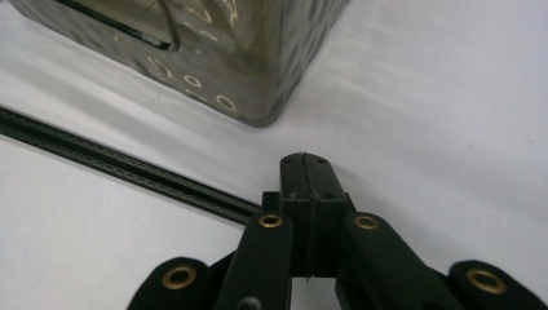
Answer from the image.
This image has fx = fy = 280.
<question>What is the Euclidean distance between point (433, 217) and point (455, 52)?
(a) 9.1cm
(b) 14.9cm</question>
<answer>(a) 9.1cm</answer>
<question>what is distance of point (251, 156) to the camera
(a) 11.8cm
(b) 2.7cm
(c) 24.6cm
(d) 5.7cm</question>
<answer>(a) 11.8cm</answer>
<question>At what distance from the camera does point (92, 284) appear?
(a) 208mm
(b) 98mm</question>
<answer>(b) 98mm</answer>
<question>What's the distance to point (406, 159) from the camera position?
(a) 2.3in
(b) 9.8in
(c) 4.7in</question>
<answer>(c) 4.7in</answer>
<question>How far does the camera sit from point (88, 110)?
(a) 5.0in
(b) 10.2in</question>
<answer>(a) 5.0in</answer>
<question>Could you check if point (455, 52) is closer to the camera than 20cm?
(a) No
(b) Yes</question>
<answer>(b) Yes</answer>
